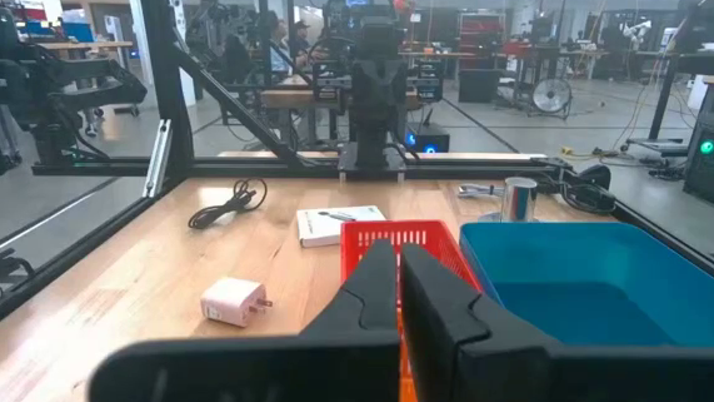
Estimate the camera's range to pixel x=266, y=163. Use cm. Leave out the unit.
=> 79.0
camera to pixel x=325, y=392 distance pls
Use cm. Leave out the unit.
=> 3.5
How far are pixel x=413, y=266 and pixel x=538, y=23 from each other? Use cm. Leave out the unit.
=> 489.1
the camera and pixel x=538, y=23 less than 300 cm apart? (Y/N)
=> N
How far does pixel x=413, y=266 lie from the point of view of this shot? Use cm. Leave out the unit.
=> 9.0
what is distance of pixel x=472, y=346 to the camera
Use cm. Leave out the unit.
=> 6.1
